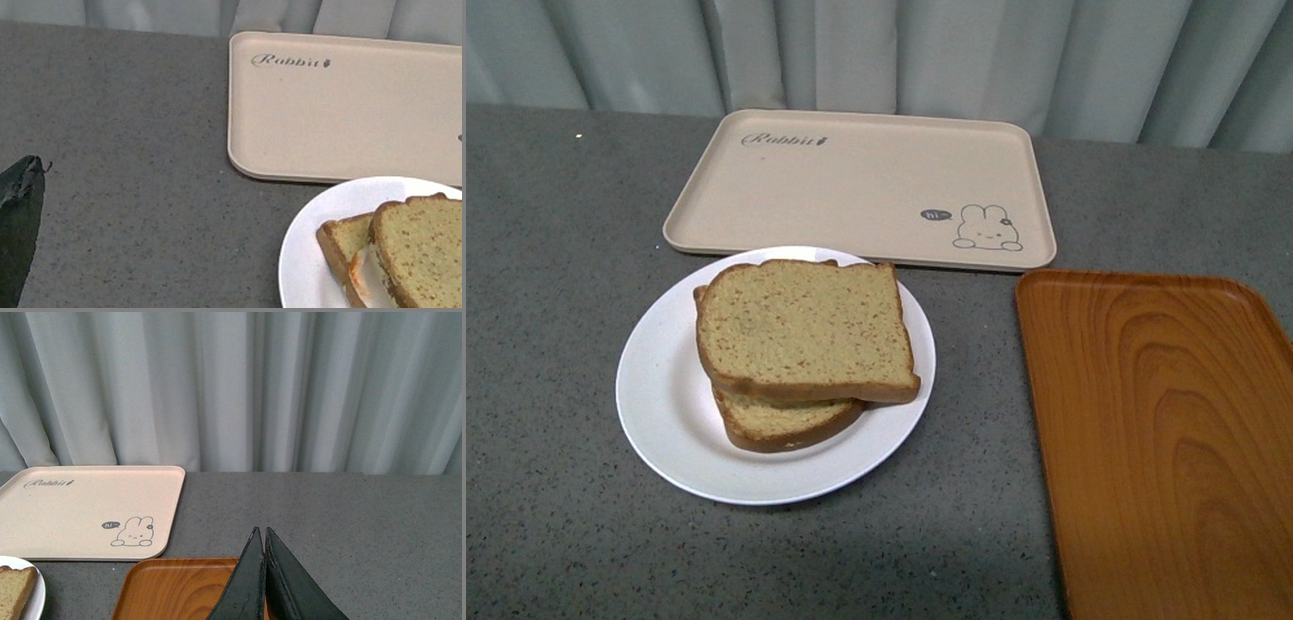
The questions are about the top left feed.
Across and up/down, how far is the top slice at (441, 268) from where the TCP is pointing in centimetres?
14.0 right, 20.6 down

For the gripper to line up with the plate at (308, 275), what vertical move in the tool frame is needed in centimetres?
24.3 down

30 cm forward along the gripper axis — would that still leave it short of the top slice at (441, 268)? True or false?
false

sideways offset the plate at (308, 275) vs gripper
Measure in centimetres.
6.1 right

